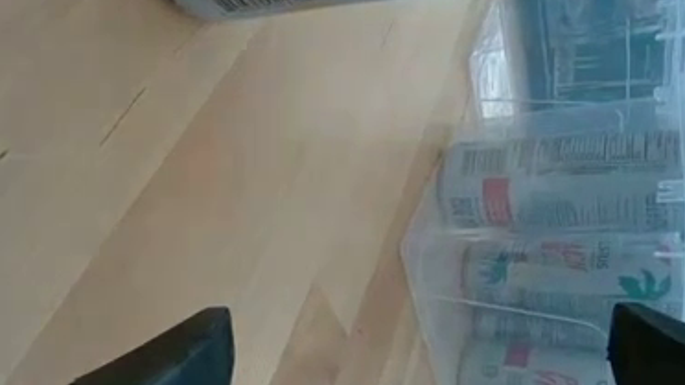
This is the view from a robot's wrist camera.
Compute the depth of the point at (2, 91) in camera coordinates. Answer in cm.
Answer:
12.7 cm
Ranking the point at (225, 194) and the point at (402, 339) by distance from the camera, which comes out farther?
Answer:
the point at (402, 339)
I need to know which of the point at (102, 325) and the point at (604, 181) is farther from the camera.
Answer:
the point at (604, 181)
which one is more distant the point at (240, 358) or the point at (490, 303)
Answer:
the point at (490, 303)
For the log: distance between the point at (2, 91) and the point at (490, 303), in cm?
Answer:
30.1 cm
